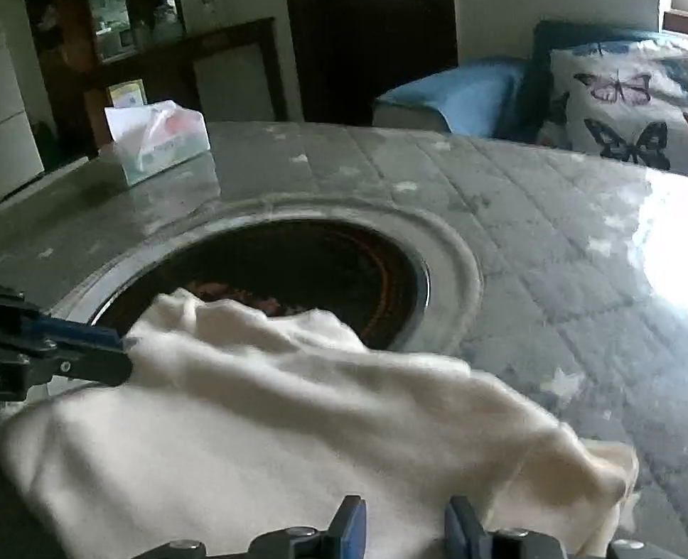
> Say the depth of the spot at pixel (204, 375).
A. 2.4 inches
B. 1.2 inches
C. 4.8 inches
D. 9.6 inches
D. 9.6 inches
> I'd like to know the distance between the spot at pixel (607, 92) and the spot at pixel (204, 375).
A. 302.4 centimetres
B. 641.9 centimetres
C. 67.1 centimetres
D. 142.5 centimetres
D. 142.5 centimetres
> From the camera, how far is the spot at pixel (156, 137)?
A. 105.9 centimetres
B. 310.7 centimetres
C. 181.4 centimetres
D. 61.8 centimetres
D. 61.8 centimetres
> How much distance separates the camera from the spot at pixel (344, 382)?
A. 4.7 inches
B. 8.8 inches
B. 8.8 inches
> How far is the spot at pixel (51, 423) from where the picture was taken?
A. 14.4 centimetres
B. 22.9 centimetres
B. 22.9 centimetres
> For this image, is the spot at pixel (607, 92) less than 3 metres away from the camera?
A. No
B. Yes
B. Yes
